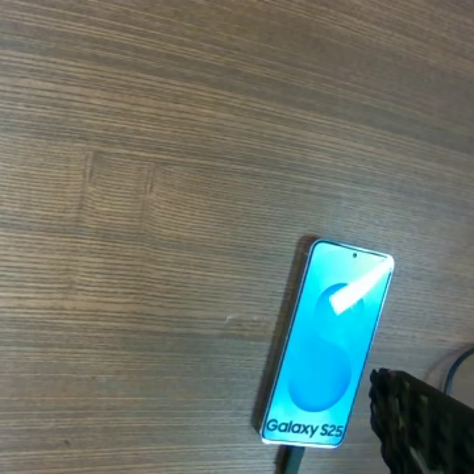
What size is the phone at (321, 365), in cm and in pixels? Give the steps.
True size ≈ 14.6 cm
Edges: (299, 444), (354, 247)
Size in pixels = √((354 - 299)² + (444 - 247)²) = 205 px
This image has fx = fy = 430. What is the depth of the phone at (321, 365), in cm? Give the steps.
Depth = focal length · true size / size in pixels = 430 · 14.6 / 205 = 30.6 cm
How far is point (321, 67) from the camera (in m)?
0.280
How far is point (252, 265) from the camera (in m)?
0.283
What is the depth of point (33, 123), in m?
0.235
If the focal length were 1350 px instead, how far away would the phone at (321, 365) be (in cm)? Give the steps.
Depth = focal length · true size / size in pixels = 1350 · 14.6 / 205 = 96.1 cm
